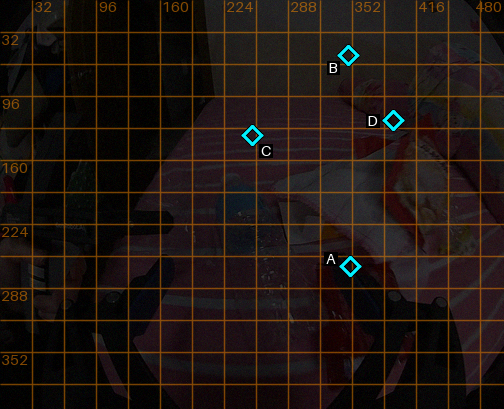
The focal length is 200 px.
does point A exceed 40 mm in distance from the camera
yes
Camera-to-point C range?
494 mm
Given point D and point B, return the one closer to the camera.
point D
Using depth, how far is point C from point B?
1450 mm
